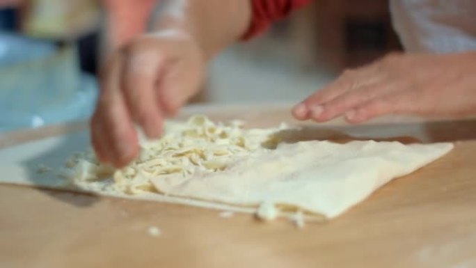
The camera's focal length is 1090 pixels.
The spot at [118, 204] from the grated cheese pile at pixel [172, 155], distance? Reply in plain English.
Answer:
I get 8.8 centimetres.
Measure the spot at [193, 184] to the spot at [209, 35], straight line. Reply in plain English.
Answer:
About 23.2 centimetres.
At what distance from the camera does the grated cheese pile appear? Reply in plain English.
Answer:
Close to 88.8 centimetres.
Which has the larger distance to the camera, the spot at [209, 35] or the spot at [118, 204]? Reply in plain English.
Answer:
The farther one is the spot at [209, 35].
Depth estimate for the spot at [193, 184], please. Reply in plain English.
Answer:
81.6 centimetres or so.
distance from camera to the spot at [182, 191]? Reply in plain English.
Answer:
The camera is 81.5 centimetres from the spot at [182, 191].
